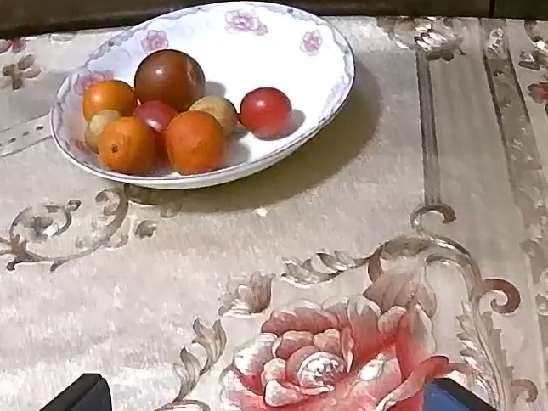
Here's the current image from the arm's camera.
Q1. If you had to point to where the dark tomato at x=171, y=78 isn't, would you point left or right of centre?
A1. Right

Q2. If the dark tomato at x=171, y=78's image x-coordinate (increasing rightward) were mistakenly reported using the red cherry tomato at x=265, y=112's, would the value be too small or too large?
A2. Too large

